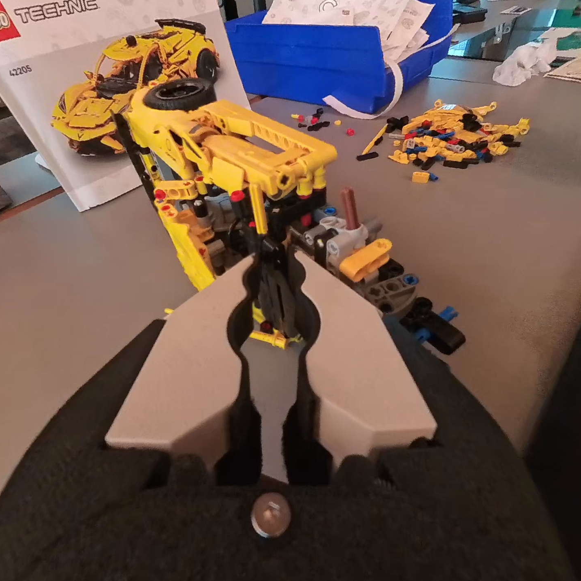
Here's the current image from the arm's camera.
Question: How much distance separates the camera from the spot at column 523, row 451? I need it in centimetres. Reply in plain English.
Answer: The camera sees the spot at column 523, row 451 at a depth of 16.6 centimetres.

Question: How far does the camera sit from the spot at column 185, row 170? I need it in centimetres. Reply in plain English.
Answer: The spot at column 185, row 170 is at a depth of 17.2 centimetres.

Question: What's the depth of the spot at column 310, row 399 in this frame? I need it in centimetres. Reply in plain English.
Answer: From the lens, the spot at column 310, row 399 is about 7.4 centimetres away.

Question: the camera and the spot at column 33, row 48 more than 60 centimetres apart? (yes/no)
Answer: no

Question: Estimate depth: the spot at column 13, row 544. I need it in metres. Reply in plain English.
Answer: The depth of the spot at column 13, row 544 is 0.049 metres.

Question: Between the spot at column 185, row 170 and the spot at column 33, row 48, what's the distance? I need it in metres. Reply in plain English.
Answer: distance from the spot at column 185, row 170 to the spot at column 33, row 48 is roughly 0.256 metres

